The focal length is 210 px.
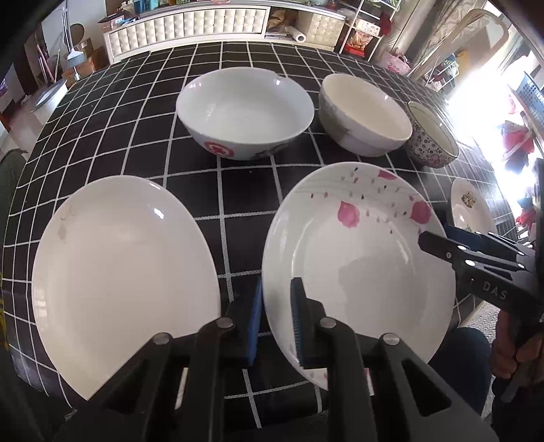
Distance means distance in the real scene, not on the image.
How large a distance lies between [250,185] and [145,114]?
0.172 metres

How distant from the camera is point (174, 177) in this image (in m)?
0.167

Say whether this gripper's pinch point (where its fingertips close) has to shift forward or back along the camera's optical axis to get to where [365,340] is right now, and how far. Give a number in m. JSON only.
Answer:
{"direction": "back", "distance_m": 0.068}

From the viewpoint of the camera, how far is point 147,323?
115 millimetres

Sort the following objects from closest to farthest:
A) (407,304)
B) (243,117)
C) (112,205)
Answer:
(112,205), (407,304), (243,117)

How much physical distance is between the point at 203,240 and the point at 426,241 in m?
0.179

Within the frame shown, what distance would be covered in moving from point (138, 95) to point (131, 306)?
0.896ft

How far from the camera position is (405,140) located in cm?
16.1

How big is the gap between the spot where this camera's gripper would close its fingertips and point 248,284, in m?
0.027

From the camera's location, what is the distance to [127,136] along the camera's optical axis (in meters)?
0.175

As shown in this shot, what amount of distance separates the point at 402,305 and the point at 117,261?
0.238 metres

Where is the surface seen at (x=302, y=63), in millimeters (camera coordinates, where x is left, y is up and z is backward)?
(-48, 296, -287)

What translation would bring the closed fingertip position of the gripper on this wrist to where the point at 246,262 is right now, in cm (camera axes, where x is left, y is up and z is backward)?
(2.1, 0.9, -2.2)

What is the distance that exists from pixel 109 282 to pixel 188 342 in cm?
10.7

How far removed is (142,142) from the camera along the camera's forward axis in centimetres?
17.5

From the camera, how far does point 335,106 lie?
158 mm

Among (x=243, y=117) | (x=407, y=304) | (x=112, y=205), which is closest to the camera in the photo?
(x=112, y=205)

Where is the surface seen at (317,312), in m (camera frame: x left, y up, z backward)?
(-0.018, -0.036, -0.081)

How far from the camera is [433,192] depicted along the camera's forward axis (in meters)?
0.227

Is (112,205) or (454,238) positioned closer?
(112,205)

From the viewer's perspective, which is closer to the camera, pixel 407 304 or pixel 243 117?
pixel 407 304

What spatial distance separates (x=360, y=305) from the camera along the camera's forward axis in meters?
0.149

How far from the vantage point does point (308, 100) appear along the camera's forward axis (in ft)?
0.513

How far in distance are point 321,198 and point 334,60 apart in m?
0.383

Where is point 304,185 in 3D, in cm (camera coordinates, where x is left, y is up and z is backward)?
(-2.0, 3.0, -14.4)

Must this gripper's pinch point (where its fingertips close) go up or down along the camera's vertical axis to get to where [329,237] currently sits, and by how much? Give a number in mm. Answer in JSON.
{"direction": "up", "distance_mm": 27}

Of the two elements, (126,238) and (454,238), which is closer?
(126,238)
